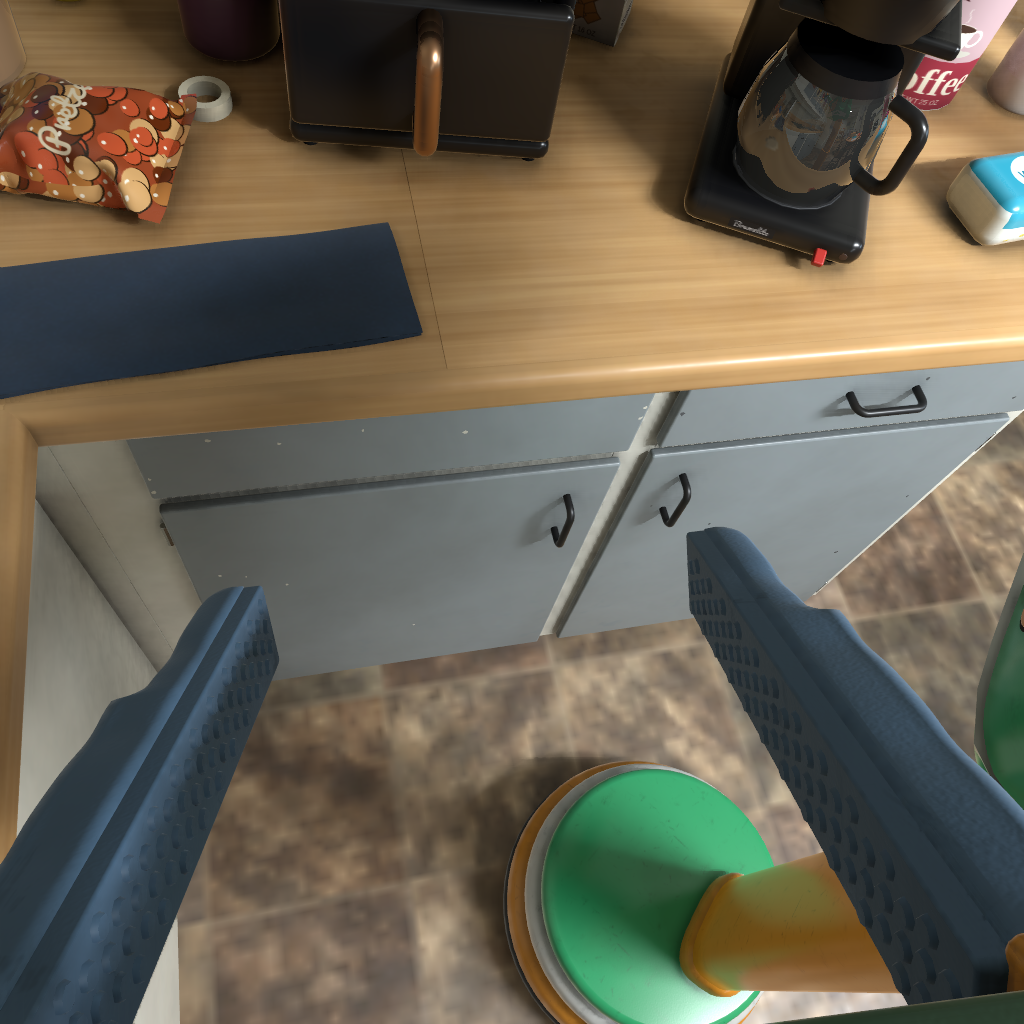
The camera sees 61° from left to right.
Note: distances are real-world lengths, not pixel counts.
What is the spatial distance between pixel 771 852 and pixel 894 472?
2.302 ft

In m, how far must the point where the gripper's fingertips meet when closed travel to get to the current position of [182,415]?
0.58

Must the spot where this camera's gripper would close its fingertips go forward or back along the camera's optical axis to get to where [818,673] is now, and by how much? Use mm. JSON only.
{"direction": "back", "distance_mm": 55}

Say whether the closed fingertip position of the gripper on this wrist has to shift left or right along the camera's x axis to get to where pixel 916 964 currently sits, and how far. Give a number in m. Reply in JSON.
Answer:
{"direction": "right", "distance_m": 0.044}

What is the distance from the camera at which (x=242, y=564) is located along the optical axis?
1032mm

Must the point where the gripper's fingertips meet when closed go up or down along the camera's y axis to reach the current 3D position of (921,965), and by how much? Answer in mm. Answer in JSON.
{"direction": "down", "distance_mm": 26}

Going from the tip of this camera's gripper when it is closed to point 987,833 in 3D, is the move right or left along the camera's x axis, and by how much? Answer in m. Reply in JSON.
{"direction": "right", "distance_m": 0.052}

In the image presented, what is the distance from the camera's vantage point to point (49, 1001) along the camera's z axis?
80 millimetres

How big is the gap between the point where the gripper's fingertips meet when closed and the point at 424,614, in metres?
1.14

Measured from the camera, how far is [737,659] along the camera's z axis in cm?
13.4

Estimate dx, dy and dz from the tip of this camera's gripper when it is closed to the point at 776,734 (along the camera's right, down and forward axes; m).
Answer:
(0.043, 0.015, -0.047)

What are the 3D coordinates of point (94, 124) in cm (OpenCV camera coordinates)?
(-35.1, -32.6, 72.3)

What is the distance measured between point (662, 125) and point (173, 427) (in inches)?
23.64

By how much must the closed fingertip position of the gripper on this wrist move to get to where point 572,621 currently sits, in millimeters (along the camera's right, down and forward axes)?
(109, 170, 1296)

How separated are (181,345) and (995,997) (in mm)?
726

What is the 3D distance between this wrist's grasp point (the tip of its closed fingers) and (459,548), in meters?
0.95

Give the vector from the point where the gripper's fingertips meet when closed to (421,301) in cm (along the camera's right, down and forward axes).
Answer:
(-7.3, -20.2, 59.0)

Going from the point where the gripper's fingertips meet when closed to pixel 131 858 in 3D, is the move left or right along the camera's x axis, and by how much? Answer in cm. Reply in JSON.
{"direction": "left", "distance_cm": 3.7}

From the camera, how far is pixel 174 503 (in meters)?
0.90

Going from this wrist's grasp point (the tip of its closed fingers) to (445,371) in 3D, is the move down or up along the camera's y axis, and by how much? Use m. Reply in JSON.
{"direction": "up", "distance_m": 0.135}
